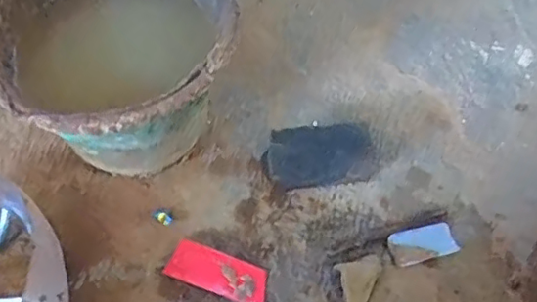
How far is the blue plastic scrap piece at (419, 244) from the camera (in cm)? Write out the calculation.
Edge pixels: (389, 252), (452, 235)
True size: about 7.4 cm
Size in pixels = sqrt((452 - 389)^2 + (252 - 235)^2) = 65 px
Focal length: about 590 px
Depth = focal length * true size / size in pixels = 590 * 7.4 / 65 = 67.2 cm
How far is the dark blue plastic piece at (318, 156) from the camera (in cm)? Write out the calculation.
Edge pixels: (262, 160), (374, 149)
True size: about 13.2 cm
Size in pixels = sqrt((374 - 262)^2 + (160 - 149)^2) = 113 px
Depth = focal length * true size / size in pixels = 590 * 13.2 / 113 = 68.9 cm
